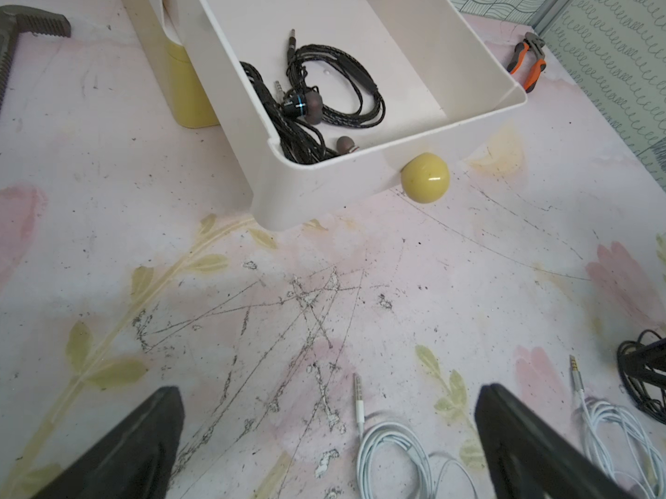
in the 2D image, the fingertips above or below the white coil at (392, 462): Above.
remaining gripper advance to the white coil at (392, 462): 6 centimetres.
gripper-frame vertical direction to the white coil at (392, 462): Down.
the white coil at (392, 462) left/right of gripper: Right.
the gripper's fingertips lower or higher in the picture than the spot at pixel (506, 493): Higher.
